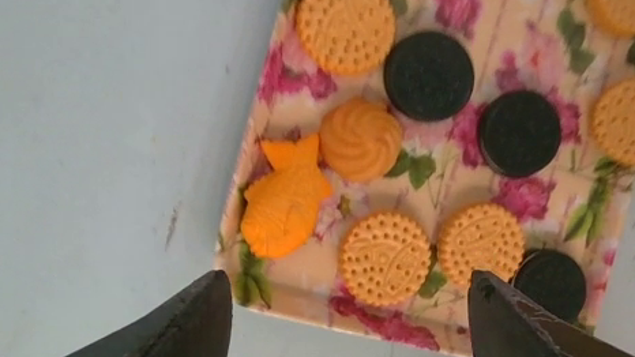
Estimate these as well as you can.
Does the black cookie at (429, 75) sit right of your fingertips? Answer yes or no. Yes.
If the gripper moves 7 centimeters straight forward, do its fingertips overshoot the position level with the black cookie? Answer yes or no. No.
